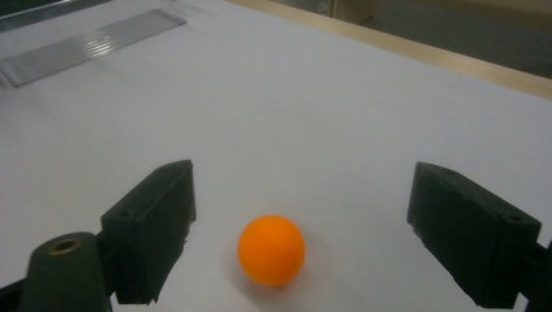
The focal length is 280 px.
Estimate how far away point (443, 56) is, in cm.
41.2
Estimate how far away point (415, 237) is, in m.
0.20
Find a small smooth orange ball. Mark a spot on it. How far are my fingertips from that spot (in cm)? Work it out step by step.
Where the fingertips would meet: pixel (297, 172), depth ~ 11.2 cm
Small smooth orange ball: pixel (271, 243), depth ~ 15.9 cm
Forward = object depth - fingertip depth = 15.9 - 11.2 = 4.7 cm
Right of the fingertips ~ -1.1 cm
Down from the fingertips ~ 4.3 cm
Distance = sqrt(forward**2 + right**2 + down**2) = sqrt(4.7**2 + (-1.1)**2 + 4.3**2) = 6.5 cm
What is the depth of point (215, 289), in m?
0.18
